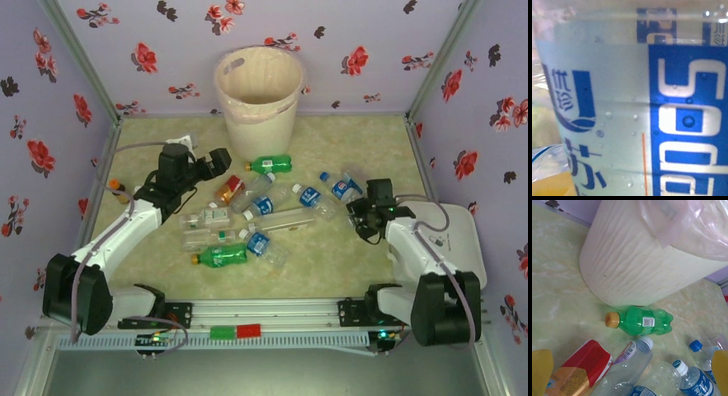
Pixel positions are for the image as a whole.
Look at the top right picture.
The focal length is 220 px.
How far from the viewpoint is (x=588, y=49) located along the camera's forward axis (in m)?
0.046

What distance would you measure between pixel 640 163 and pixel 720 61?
0.096 feet

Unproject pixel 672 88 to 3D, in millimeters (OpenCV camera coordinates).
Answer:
(9, -2, 44)

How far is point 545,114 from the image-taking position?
23.2 cm

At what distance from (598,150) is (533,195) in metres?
0.036

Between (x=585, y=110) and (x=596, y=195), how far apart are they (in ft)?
0.077

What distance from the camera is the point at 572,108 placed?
5.3 cm

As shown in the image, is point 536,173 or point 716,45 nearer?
point 716,45

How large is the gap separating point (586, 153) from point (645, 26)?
33mm

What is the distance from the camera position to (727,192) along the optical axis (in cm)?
4.9

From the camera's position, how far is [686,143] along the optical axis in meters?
0.047

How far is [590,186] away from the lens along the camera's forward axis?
5.8cm

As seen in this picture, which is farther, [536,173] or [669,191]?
[536,173]

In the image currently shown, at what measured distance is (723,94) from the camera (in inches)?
1.67

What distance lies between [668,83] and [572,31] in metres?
0.023

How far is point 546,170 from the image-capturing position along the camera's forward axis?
0.543ft

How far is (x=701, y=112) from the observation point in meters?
0.045

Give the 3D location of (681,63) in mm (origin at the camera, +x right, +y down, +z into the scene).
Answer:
(10, -7, 42)

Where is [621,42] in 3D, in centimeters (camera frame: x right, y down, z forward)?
(-0.2, -1.1, 4.4)
